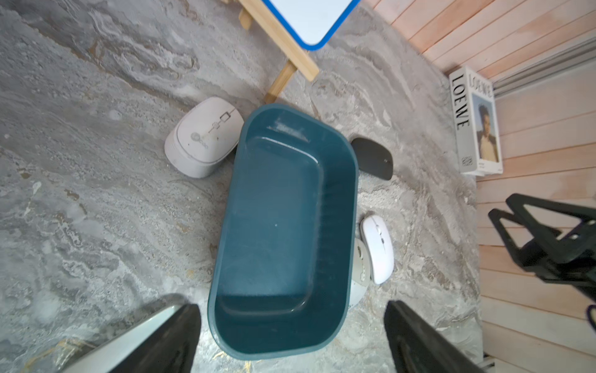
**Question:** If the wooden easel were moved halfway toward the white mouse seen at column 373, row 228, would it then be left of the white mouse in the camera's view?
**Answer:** Yes

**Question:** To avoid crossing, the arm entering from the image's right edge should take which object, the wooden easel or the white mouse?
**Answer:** The white mouse

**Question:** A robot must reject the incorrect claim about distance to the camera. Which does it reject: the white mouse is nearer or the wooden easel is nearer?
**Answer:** The white mouse is nearer

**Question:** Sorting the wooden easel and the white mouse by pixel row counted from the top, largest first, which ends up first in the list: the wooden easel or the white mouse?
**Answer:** The white mouse

